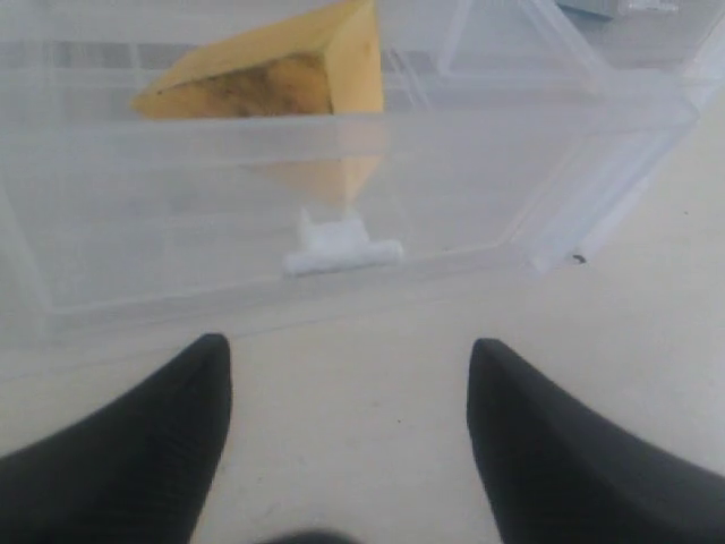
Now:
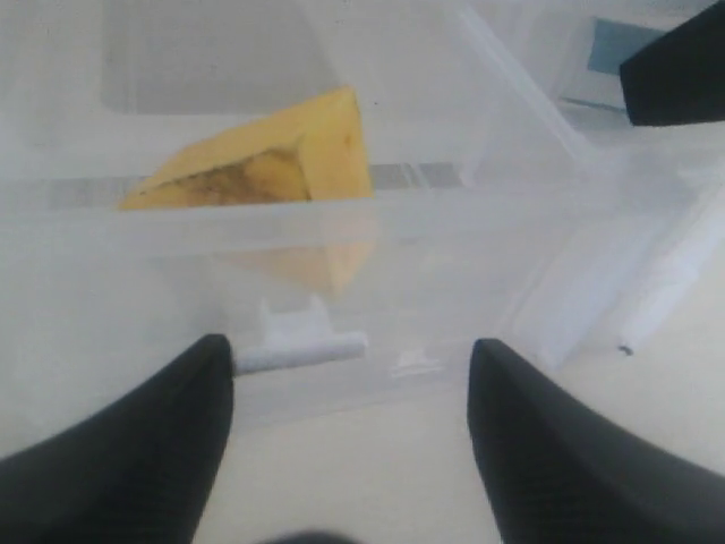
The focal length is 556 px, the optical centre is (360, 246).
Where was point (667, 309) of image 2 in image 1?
[619, 219]
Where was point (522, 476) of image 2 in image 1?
on the gripper
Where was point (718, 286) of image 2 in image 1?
[669, 208]
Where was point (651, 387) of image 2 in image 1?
[601, 290]
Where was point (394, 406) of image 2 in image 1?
[363, 298]
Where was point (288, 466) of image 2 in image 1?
[262, 344]
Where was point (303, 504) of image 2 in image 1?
[276, 376]
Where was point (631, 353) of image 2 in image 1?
[585, 261]
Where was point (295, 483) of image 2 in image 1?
[269, 358]
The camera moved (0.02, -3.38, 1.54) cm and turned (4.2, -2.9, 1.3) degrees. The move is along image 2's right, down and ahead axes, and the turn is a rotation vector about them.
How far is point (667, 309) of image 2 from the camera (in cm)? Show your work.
Match in image 1: (619, 219)
Lens distortion: small
Without the rotation = (619, 219) rotated by (-4.2, 2.9, -1.3) degrees = (654, 253)
Shift in y = 253 - 309 = -56 px
Pixels from centre = 253 - 246 = 7 px
Depth = (focal length · move down - pixels from centre · move ahead) / shift = (556 · (-3.38) - 7 · 1.54) / (-56) = (-1879.28 - 10.78) / (-56) = -1890.06 / (-56) = 33.8 cm
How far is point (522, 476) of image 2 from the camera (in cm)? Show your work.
Match in image 1: it moves with the camera, so can't triangulate
Estimated depth ≈ 9.2 cm
